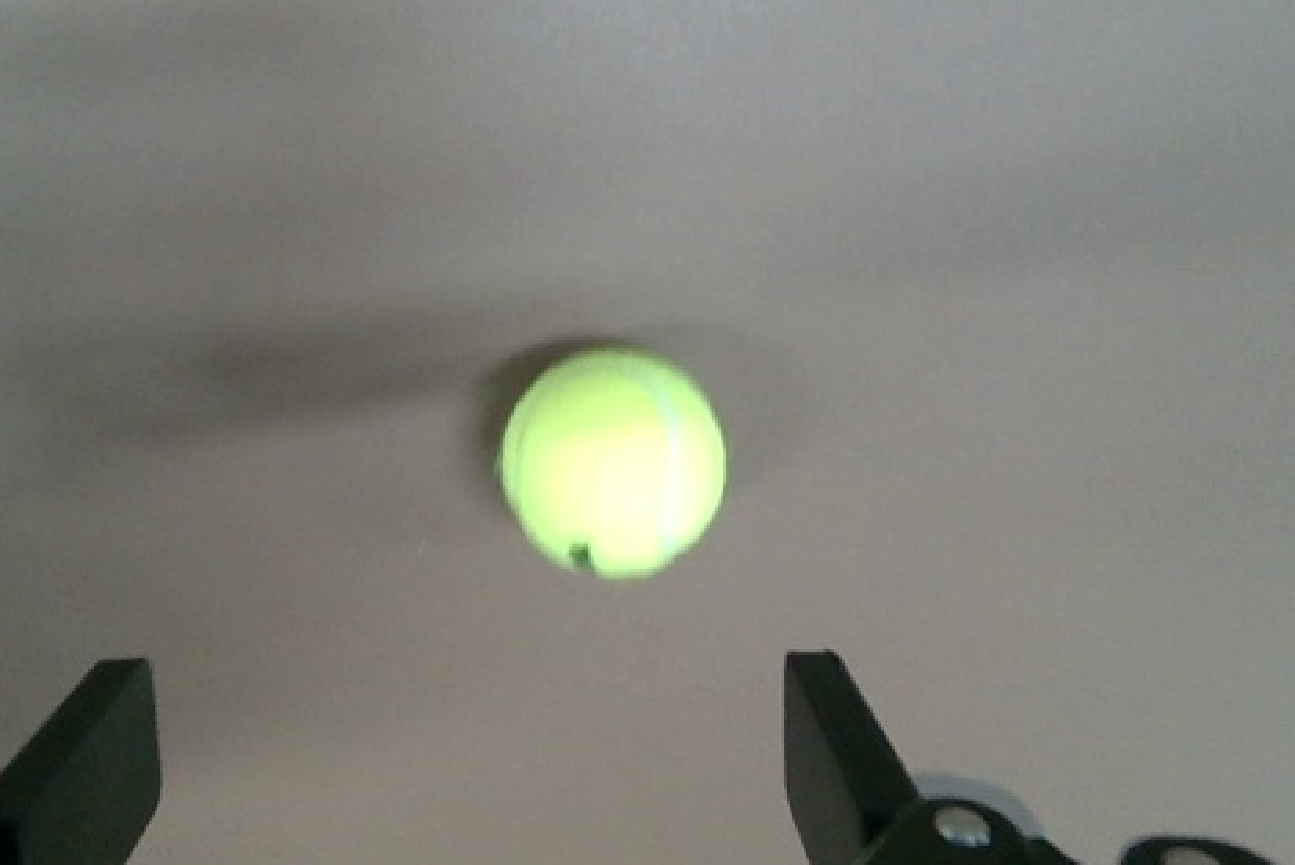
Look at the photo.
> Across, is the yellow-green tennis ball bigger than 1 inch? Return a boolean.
True
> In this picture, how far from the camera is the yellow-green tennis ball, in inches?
11.9 inches
